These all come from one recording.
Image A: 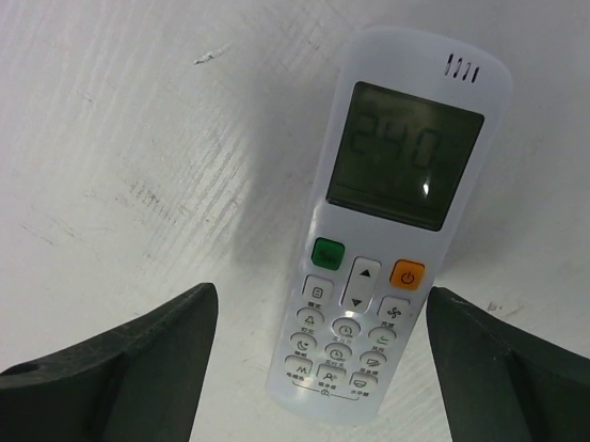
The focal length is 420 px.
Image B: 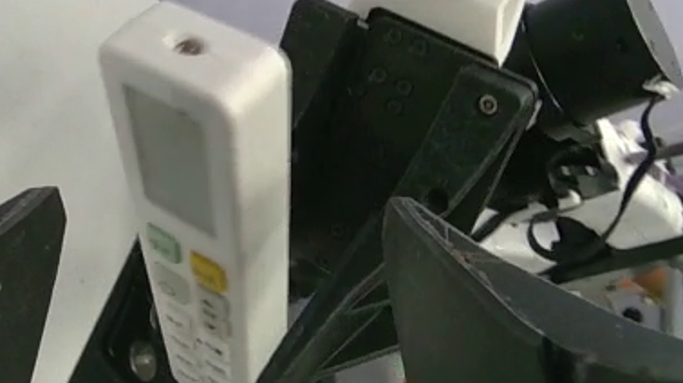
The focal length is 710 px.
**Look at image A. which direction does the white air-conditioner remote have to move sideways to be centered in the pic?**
left

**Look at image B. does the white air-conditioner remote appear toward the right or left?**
left

